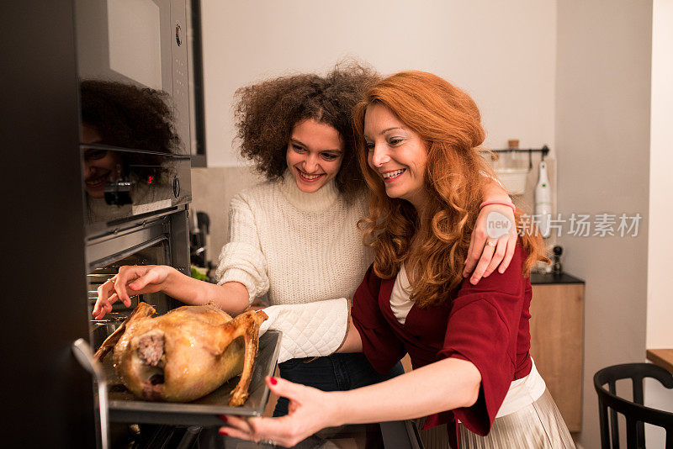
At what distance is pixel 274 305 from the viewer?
1374mm

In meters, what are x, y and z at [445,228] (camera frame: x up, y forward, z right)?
(-0.01, 1.14, 0.23)

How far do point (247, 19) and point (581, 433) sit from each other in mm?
2667

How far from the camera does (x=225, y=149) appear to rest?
2822mm

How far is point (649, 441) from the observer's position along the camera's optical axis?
6.51 ft

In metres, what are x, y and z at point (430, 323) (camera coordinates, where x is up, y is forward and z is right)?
(-0.21, 1.14, 0.20)

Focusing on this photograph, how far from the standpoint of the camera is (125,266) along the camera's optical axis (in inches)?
32.7

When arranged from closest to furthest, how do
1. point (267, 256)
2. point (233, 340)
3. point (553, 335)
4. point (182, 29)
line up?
point (233, 340) < point (182, 29) < point (267, 256) < point (553, 335)

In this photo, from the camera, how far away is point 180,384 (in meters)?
0.61

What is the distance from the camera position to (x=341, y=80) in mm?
1415

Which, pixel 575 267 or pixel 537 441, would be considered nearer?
pixel 537 441

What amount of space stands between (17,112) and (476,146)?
0.96 metres

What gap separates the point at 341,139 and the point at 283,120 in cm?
16

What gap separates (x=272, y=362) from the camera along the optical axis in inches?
28.2

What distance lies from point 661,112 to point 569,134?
0.73 meters

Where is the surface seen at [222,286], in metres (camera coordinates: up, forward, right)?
(-0.14, 1.21, -0.26)

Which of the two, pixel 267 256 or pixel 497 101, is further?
pixel 497 101

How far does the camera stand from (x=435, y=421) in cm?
101

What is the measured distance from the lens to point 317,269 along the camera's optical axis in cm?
141

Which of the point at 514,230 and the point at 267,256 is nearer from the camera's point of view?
the point at 514,230

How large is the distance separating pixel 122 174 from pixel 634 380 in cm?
178

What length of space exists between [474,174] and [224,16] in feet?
6.74

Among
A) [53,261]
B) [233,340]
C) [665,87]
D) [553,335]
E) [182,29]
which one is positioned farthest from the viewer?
[553,335]
